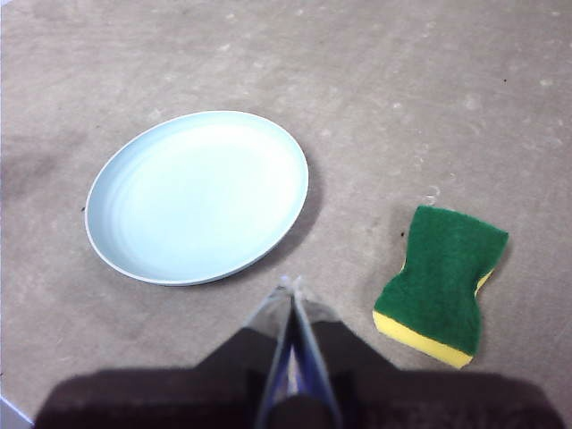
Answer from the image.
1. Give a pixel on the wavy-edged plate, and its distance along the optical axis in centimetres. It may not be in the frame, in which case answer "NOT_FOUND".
NOT_FOUND
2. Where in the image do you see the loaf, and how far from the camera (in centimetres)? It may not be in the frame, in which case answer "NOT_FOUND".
NOT_FOUND
3. need distance the point at (514, 228) to the point at (544, 218)
I need it in centimetres.
2.8 centimetres
4. distance the point at (340, 363) and the point at (355, 136)
I need it in centimetres.
35.8 centimetres
5. Find a plate and give the pixel. It may not be in the frame, in which case answer "NOT_FOUND".
(197, 196)
